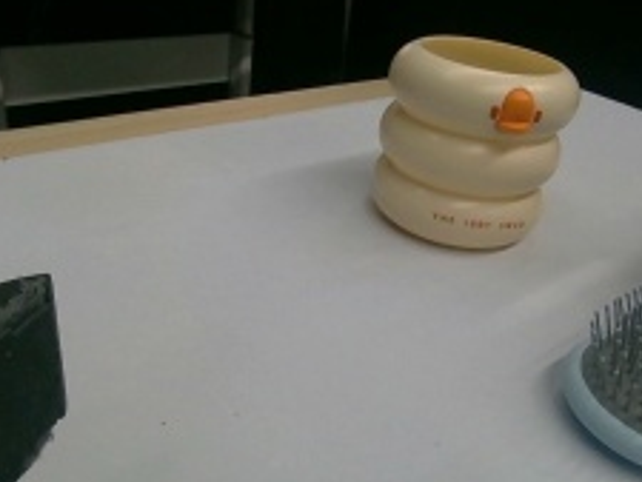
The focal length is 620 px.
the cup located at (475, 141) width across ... 97 millimeters
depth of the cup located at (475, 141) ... 317 millimeters
